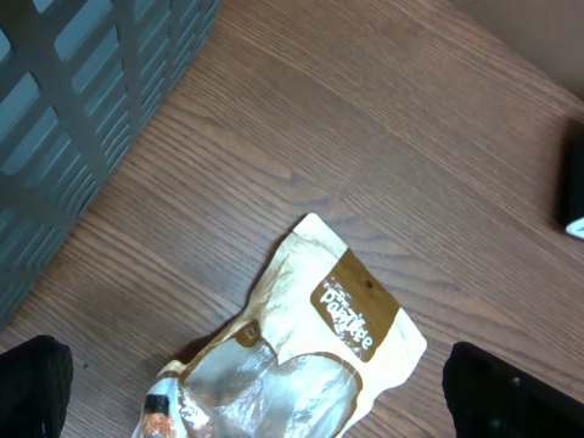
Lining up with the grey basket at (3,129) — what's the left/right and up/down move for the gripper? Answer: 0.072m left, 0.046m up.
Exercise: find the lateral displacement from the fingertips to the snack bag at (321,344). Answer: 0.051m right.
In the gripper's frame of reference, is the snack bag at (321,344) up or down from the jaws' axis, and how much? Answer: 0.140m down.
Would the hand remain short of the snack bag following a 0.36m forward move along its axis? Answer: No.
